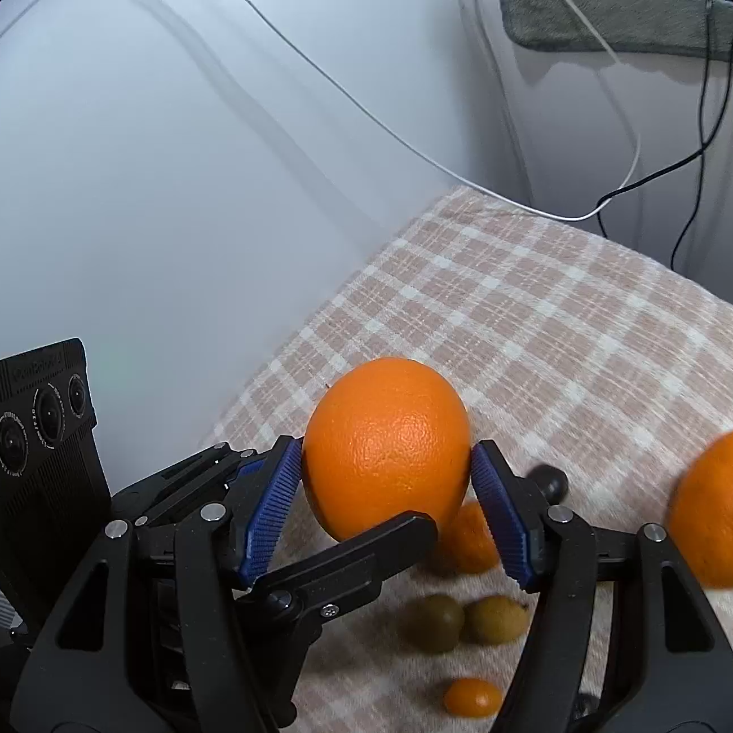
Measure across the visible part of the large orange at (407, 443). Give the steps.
Actual size ≈ 5.5 cm
Edge pixels: (303, 455), (469, 437)
Size in pixels = sqrt((469 - 303)^2 + (455 - 437)^2) = 167 px
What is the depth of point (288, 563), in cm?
17.9
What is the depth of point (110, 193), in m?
0.16
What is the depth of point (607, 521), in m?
0.12
